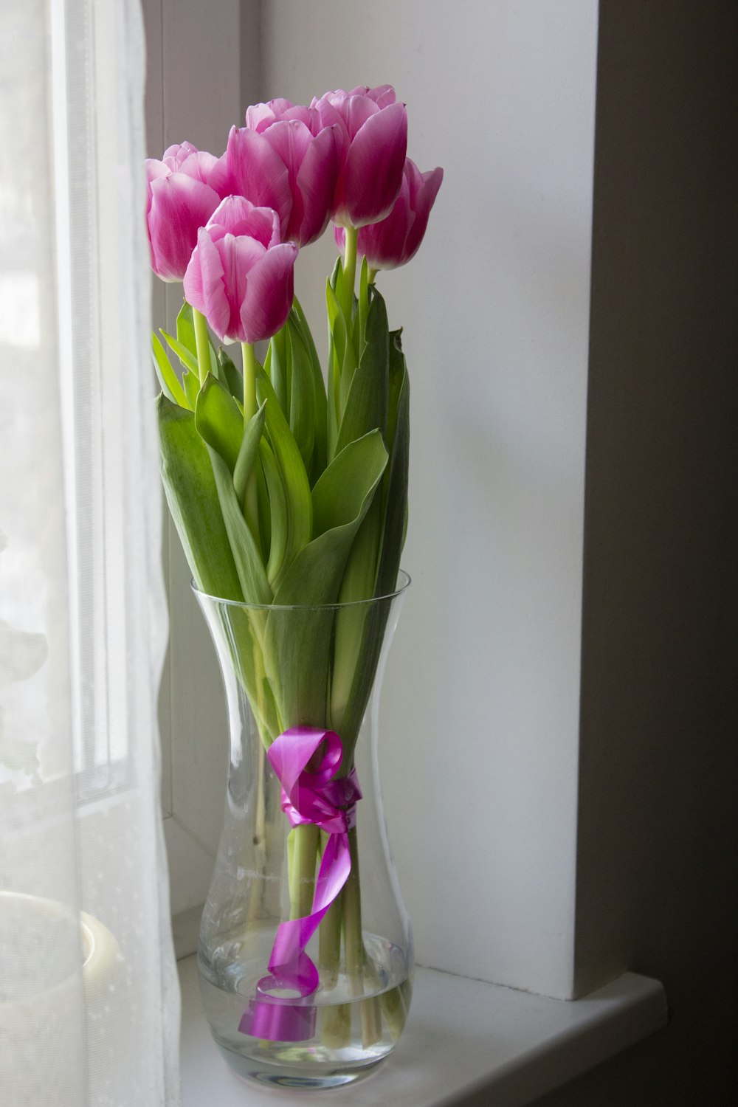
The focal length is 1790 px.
(1) How much length does the green leaf seen at (364, 564) have? Tell me briefly.
Solution: around 19.3 centimetres
(2) Give the true size of the clear glass vase seen at (305, 857) along its longest axis. Tell me briefly.
Solution: I'd guess 22.2 centimetres.
(3) How far is the green leaf seen at (364, 564) from me, looking through this camera? Tell me briefly.
Solution: It's 82.8 centimetres away.
(4) How far from the camera would you say the purple ribbon is? Tell me briefly.
Solution: Approximately 82.9 centimetres.
